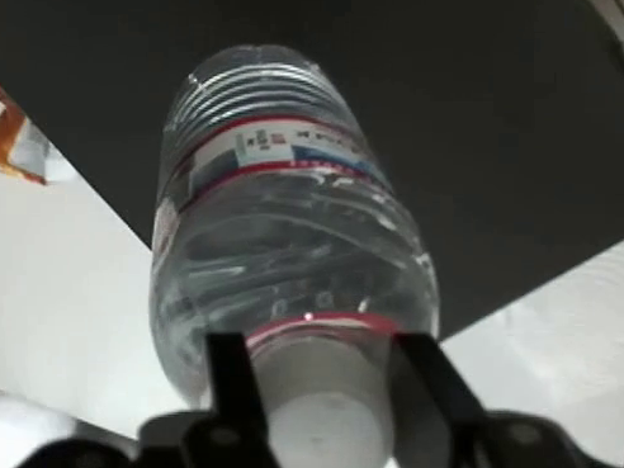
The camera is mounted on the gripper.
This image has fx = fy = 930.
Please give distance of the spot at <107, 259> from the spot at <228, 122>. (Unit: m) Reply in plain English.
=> The Euclidean distance from the spot at <107, 259> to the spot at <228, 122> measures 0.387 meters.
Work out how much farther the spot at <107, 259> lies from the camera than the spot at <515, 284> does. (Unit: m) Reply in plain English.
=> The spot at <107, 259> sits deeper in the scene than the spot at <515, 284>, by 0.168 meters.
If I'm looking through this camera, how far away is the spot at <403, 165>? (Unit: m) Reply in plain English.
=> In this image, the depth of the spot at <403, 165> is roughly 0.412 meters.
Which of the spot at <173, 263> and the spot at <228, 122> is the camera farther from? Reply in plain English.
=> Seen from the camera, of the spot at <173, 263> and the spot at <228, 122> the further one is the spot at <228, 122>.
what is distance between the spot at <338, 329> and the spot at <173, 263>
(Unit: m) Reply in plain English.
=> The estimated distance from the spot at <173, 263> to the spot at <338, 329> is 0.039 meters.
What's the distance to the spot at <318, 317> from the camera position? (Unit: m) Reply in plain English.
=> The camera sees the spot at <318, 317> at a depth of 0.181 meters.
